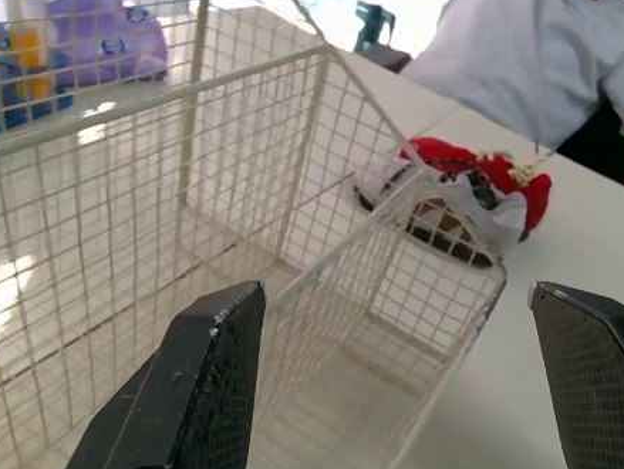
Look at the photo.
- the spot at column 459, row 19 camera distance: 108.0 centimeters
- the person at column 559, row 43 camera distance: 102.7 centimeters
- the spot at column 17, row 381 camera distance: 30.8 centimeters
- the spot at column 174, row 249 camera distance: 41.5 centimeters
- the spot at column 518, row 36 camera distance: 102.7 centimeters
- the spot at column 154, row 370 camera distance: 6.9 centimeters
